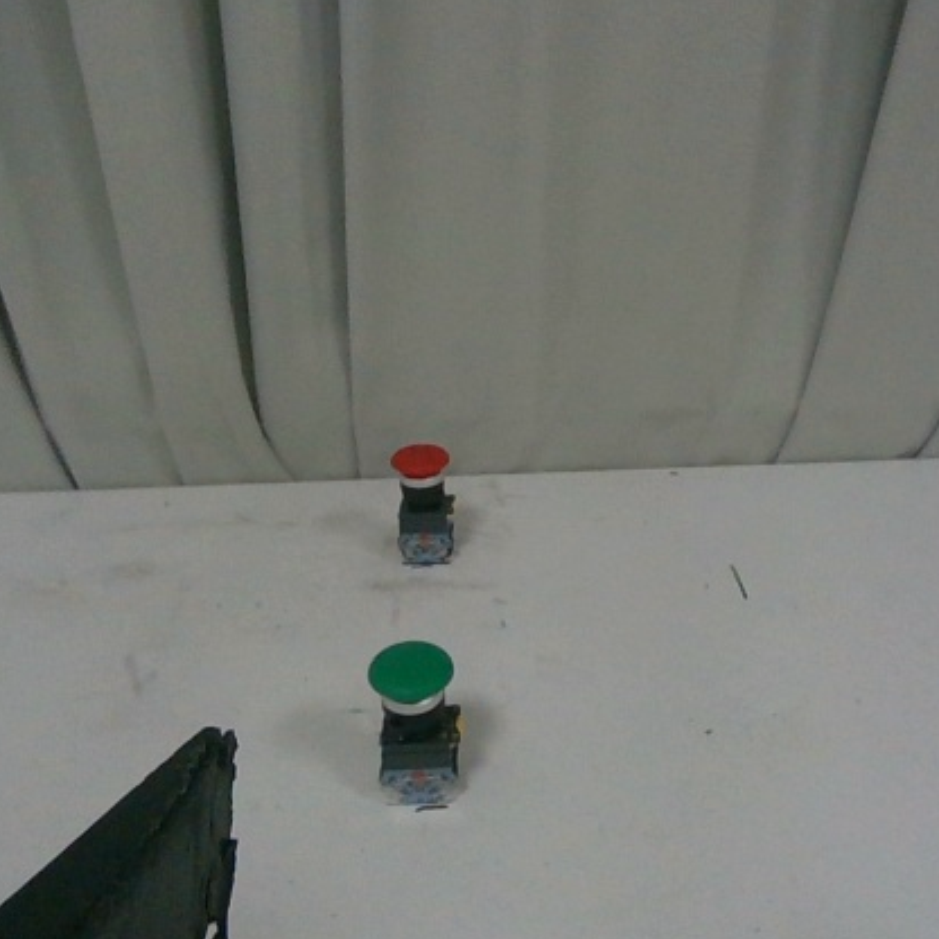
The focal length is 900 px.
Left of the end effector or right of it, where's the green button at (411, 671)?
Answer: Left.
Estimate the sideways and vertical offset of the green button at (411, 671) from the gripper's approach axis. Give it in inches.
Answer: Left: 1.7 inches and down: 7.2 inches.
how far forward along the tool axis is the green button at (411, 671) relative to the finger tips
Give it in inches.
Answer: 9.3 inches.
